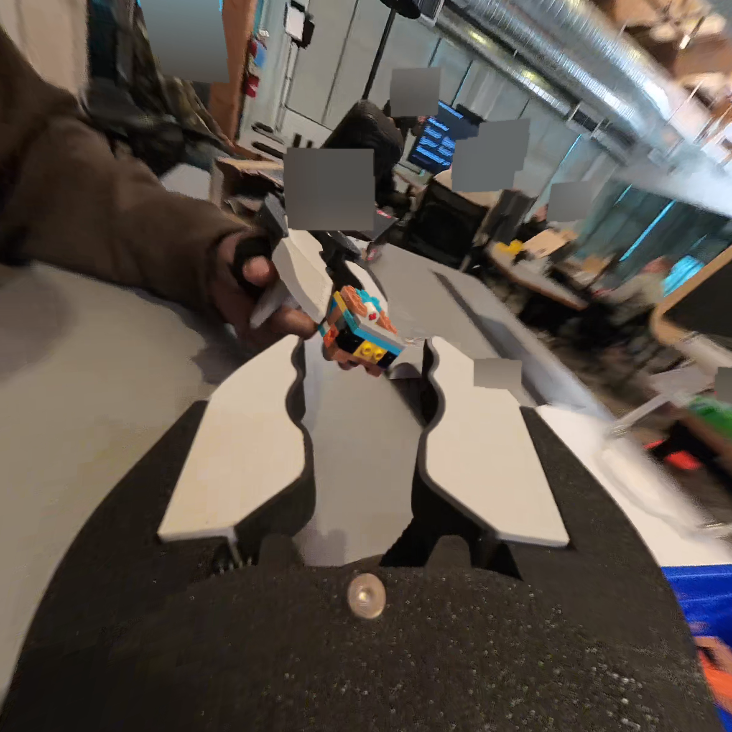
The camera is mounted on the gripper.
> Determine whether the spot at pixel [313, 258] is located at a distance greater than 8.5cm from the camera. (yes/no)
yes
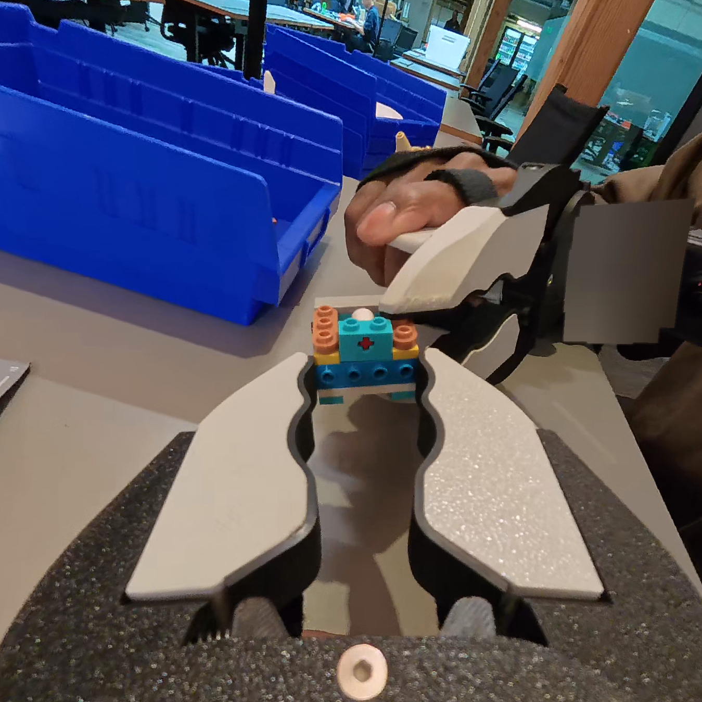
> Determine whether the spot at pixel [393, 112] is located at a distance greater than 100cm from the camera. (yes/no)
no
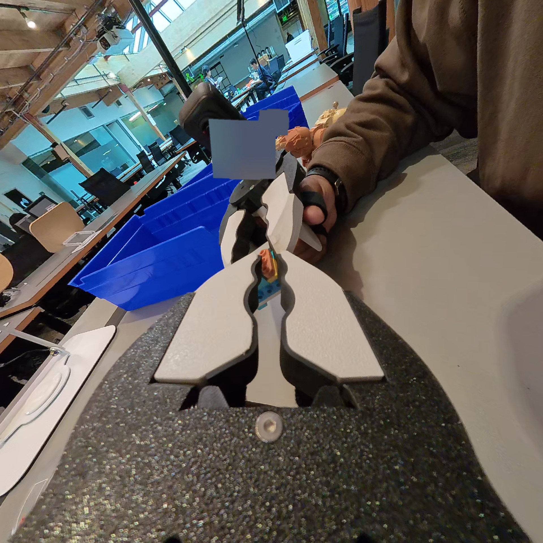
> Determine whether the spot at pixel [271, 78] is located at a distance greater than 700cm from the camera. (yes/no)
no
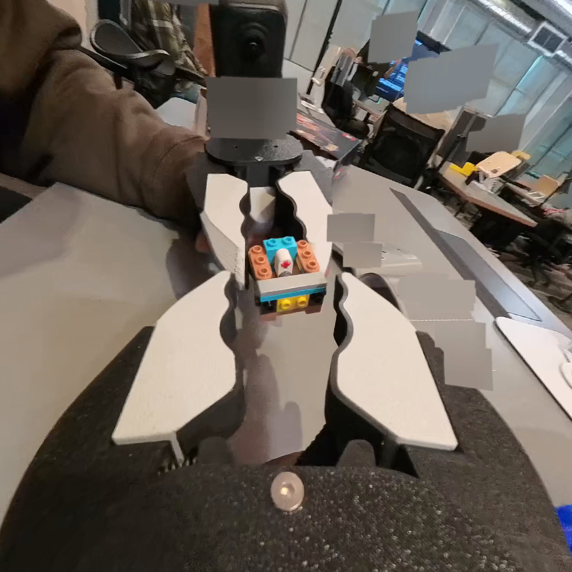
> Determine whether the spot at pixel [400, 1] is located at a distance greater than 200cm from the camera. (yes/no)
yes
